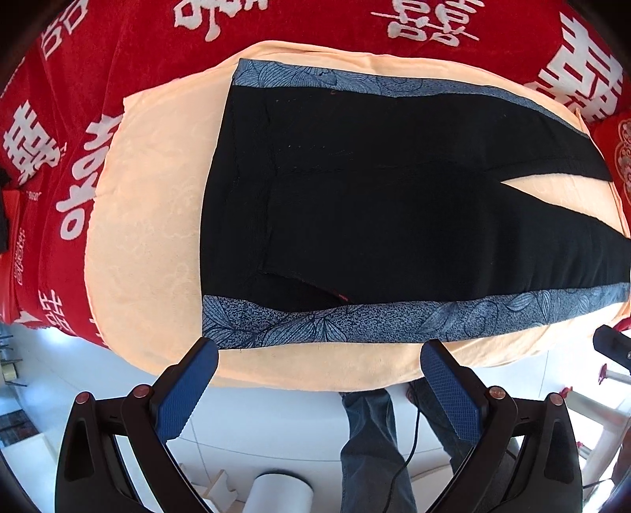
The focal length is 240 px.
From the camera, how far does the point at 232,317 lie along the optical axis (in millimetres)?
210

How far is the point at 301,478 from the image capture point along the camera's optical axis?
699 millimetres

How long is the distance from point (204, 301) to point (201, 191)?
138mm

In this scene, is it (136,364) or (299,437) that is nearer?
(136,364)

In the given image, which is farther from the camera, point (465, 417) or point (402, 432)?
point (402, 432)

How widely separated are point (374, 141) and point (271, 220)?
15.0 centimetres

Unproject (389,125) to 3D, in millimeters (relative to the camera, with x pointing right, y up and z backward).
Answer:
(89, 178, -256)

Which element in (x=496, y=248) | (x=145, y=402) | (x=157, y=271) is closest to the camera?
(x=145, y=402)

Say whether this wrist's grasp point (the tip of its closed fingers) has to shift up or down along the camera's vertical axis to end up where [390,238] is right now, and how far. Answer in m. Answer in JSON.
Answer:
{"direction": "up", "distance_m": 0.064}

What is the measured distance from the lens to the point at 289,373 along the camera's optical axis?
0.26 m

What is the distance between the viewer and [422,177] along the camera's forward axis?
230 mm

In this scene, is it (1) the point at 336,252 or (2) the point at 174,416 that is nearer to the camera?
(2) the point at 174,416

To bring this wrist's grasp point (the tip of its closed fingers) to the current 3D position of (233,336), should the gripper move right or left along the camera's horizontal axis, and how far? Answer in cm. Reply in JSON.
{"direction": "left", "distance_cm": 7.6}

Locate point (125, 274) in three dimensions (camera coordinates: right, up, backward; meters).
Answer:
(-0.262, -0.008, -0.256)

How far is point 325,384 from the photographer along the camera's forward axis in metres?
0.27

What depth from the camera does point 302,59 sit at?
0.29 m

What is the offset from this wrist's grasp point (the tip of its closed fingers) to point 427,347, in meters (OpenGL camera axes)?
(0.053, -0.003, 0.026)

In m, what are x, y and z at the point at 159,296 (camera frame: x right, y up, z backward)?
(-0.196, -0.035, -0.253)

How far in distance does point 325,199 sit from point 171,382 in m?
0.20

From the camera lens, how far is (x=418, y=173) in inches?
9.15

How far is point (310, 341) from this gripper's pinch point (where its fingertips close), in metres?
0.09

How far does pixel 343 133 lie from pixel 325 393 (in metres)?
0.74

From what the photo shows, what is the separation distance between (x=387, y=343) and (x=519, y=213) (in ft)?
0.70

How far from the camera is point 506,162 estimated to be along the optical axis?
0.23 metres

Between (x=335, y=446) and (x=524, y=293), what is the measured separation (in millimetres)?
808

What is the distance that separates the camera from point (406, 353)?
0.843 feet

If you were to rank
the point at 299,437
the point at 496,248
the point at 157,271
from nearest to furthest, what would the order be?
the point at 496,248 < the point at 157,271 < the point at 299,437
